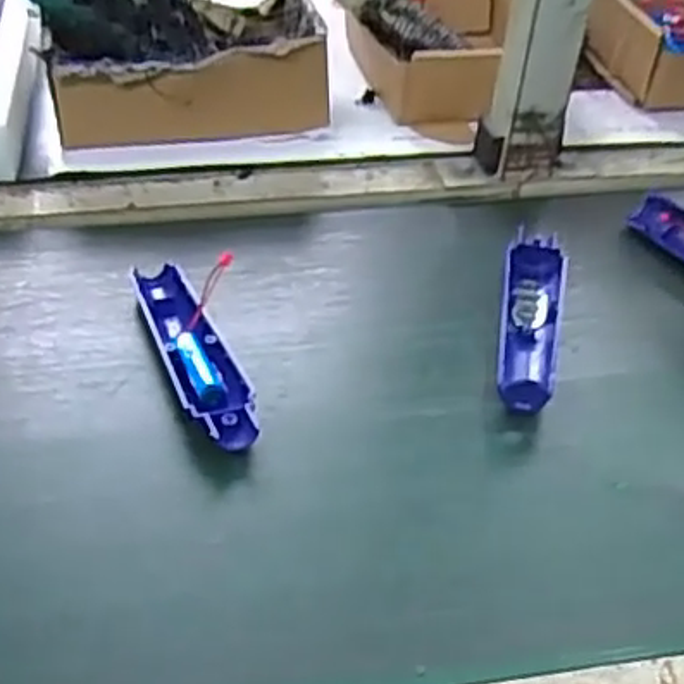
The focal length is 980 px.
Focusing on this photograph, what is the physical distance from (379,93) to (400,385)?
1.120 ft

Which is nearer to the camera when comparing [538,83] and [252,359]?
[252,359]

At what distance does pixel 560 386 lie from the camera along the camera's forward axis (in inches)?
23.61

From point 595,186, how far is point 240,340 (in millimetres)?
333

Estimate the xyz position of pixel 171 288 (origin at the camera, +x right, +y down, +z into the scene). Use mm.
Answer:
(-110, -33, 632)

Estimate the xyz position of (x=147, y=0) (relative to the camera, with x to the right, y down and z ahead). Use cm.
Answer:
(-14.7, -25.1, 77.2)

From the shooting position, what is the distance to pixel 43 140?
762 millimetres

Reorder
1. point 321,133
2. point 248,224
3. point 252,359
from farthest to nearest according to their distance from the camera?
1. point 321,133
2. point 248,224
3. point 252,359

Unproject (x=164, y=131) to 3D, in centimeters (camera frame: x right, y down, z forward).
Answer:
(-13.2, -15.2, 74.6)

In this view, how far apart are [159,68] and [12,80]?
119mm

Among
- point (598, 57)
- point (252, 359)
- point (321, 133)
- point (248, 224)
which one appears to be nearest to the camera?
point (252, 359)

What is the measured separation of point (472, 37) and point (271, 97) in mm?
213

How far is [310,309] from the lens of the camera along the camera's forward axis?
0.640m

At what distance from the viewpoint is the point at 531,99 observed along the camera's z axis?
0.734m

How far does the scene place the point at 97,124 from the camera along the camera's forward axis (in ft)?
2.411

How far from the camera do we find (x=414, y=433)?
564mm

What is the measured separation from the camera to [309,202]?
74.4 cm

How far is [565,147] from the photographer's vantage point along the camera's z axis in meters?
0.815

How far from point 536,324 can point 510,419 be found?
88 millimetres

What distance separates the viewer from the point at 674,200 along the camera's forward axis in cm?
74.2

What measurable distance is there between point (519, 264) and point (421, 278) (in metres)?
0.070
